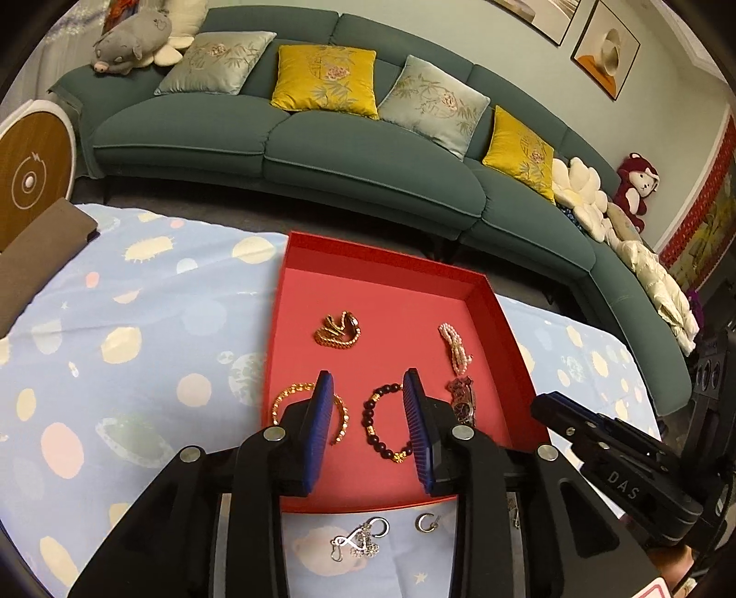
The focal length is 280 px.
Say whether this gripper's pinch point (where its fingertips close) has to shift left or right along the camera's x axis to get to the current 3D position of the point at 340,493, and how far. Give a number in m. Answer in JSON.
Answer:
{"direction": "left", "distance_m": 0.021}

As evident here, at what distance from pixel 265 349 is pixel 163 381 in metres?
0.095

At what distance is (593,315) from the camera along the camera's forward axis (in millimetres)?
978

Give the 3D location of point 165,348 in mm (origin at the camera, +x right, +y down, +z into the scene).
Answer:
(-173, 33, 195)

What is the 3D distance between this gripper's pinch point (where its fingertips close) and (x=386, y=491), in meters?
0.118

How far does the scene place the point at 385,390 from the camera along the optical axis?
9.52 inches

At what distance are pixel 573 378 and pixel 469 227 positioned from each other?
0.675 meters

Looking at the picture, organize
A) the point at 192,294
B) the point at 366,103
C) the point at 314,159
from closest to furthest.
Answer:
the point at 192,294 → the point at 314,159 → the point at 366,103

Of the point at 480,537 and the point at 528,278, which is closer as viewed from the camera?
the point at 480,537

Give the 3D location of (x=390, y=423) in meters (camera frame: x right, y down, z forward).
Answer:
(0.018, 0.096, 0.226)

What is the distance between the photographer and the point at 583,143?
1.186 meters

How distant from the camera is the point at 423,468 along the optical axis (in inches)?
2.93

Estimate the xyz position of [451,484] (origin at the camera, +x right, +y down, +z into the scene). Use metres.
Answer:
(0.023, 0.048, 0.066)

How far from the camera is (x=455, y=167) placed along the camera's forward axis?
859mm

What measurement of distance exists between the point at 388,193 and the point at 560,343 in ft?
2.000

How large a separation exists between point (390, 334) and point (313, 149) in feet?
2.113

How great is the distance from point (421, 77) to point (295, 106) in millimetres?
548

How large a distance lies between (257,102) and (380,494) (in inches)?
44.33

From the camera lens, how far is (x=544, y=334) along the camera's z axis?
1.286 ft

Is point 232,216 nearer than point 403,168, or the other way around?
point 403,168

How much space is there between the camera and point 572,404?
0.155 m

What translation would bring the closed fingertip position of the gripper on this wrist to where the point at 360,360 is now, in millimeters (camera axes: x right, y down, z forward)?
(-8, 12, 128)

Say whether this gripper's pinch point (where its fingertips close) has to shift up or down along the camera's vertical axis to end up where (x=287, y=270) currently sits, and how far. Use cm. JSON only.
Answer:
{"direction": "up", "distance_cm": 7.7}

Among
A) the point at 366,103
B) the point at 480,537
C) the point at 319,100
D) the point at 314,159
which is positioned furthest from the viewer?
the point at 366,103

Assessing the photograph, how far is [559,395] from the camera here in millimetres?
168

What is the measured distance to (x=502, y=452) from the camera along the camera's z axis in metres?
0.072

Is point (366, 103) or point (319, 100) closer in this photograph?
point (319, 100)
